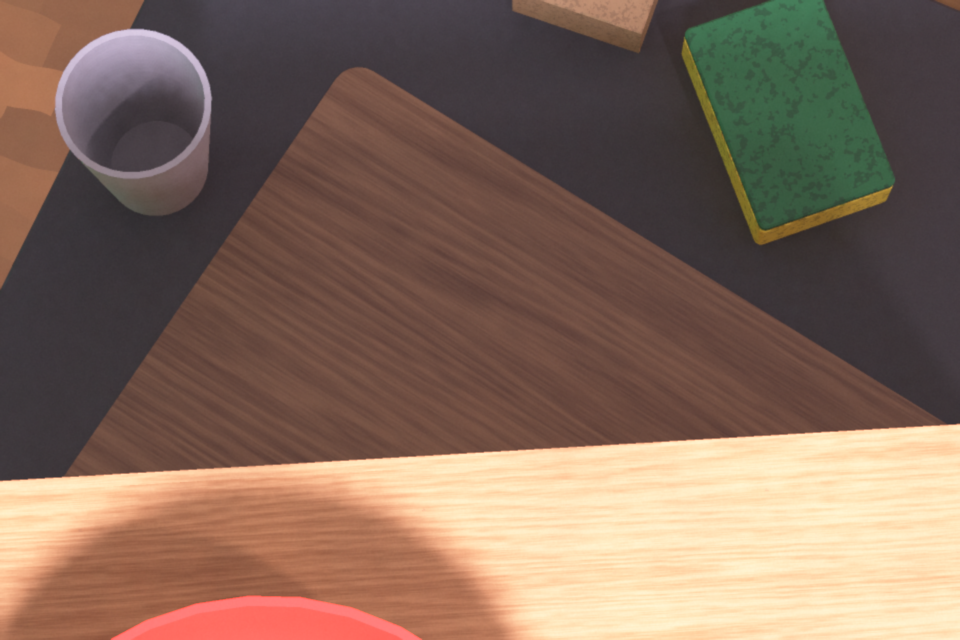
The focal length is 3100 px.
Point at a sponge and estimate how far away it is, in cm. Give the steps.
Pixel: (787, 116)
Endpoints: (746, 9), (829, 220)
Apparent span = √((829 - 746)² + (220 - 9)²) = 227 px
Real span ≈ 11.0 cm
Distance from the camera = focal length × real span / apparent span = 3100 × 11.0 / 227 = 150.2 cm
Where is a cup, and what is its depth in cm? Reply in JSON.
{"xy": [138, 118], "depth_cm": 150.9}
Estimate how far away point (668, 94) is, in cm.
152.3
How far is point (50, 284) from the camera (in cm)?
150.2
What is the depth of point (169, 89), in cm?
147.6
